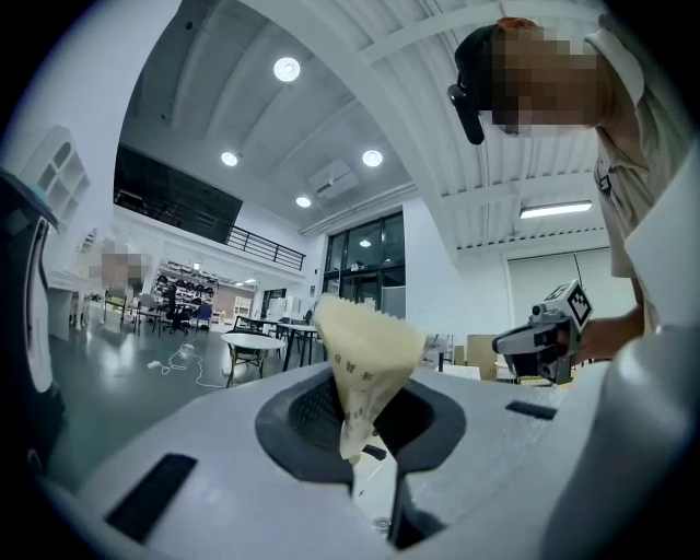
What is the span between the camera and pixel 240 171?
194.24 inches

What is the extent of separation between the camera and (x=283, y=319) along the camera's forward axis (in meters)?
4.41

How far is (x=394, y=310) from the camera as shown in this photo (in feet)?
15.00

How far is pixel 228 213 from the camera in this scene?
5186 mm

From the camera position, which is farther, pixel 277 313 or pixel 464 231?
pixel 277 313

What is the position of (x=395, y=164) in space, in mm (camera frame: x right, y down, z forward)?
(1431, -3634, 4568)

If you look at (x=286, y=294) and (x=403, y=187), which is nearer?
(x=403, y=187)

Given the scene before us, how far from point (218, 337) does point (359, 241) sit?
5.53 m

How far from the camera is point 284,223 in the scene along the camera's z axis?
22.357ft

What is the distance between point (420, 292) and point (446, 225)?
79.28 inches

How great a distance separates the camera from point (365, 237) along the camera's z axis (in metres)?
5.96

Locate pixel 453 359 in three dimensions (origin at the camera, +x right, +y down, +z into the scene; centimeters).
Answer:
(206.9, 163.7, 281.4)

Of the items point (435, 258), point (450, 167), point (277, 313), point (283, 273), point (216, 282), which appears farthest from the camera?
point (277, 313)

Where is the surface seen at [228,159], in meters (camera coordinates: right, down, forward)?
(-3.539, -3.451, 3.491)

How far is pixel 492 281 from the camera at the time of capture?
2.93 metres

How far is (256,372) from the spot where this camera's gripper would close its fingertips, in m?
2.63

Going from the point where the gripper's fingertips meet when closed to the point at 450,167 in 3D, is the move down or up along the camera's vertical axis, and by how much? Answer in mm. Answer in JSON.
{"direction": "up", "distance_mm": 1342}

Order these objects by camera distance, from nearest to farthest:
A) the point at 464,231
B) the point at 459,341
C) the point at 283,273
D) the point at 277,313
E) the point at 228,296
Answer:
the point at 464,231 → the point at 459,341 → the point at 283,273 → the point at 277,313 → the point at 228,296

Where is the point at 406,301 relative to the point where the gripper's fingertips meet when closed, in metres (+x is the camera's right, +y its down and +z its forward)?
(1.427, 0.543, 3.989)

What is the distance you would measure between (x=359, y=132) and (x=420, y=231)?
3307 mm

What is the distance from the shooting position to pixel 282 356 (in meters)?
3.20

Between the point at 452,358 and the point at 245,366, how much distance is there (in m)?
3.67

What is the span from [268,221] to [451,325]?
23.648ft

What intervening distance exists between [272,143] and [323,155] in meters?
1.75

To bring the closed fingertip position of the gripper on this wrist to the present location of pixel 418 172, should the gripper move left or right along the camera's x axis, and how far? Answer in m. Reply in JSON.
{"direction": "right", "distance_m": 0.689}

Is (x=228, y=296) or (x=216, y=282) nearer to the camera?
(x=216, y=282)

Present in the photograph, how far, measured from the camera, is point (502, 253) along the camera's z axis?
288.5 centimetres
